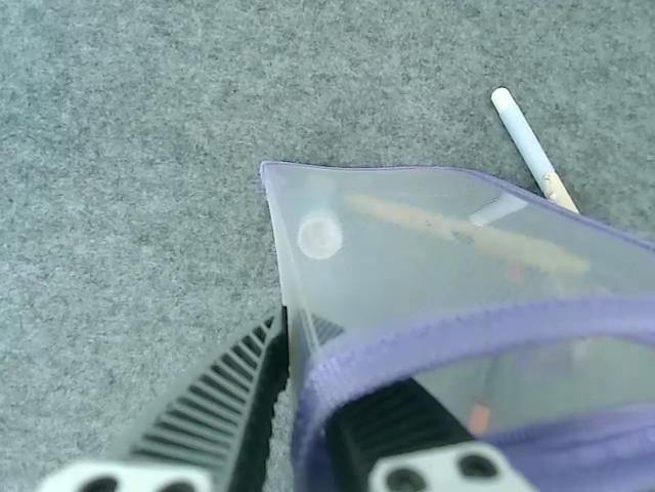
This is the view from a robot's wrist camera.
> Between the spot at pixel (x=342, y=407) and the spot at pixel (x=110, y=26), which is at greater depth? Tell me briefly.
The spot at pixel (x=110, y=26), by depth.
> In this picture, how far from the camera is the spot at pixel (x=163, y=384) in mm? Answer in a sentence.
I'd estimate 265 mm.
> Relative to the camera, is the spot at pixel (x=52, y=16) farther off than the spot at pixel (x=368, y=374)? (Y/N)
Y
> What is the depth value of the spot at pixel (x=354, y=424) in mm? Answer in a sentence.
It's about 89 mm away.
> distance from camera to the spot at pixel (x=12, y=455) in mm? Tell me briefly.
Roughly 255 mm.
